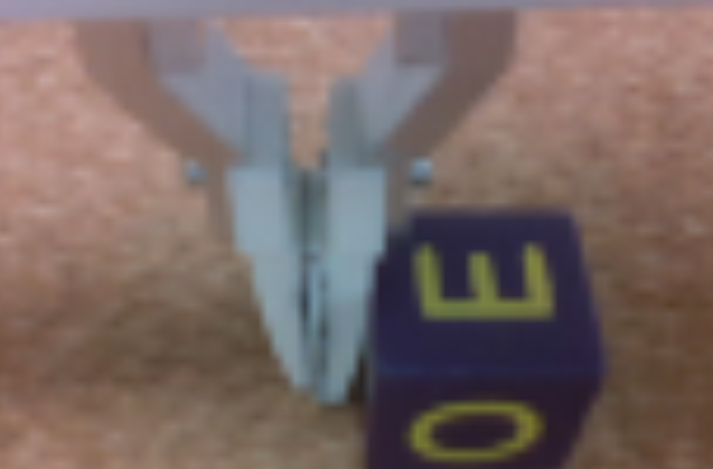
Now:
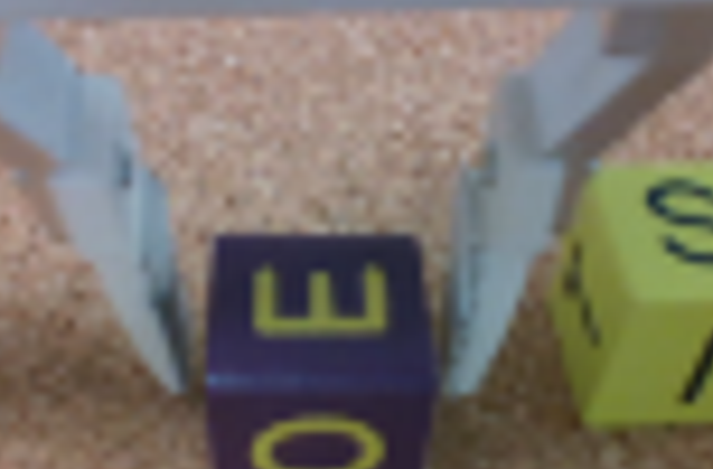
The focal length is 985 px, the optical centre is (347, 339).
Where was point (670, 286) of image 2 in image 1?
out of view
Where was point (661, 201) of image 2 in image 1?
out of view
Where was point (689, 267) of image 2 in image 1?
out of view
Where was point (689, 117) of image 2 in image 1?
out of view
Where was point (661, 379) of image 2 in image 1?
out of view
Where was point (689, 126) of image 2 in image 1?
out of view
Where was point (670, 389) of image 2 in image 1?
out of view
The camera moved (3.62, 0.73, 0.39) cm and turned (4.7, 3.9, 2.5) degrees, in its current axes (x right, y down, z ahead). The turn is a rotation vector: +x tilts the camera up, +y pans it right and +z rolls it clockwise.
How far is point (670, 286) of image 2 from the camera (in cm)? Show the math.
Same point in image 1: out of view, so can't triangulate
Depth by eye ~ 16.0 cm
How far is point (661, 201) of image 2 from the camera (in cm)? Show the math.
Same point in image 1: out of view, so can't triangulate
Depth by eye ~ 17.3 cm
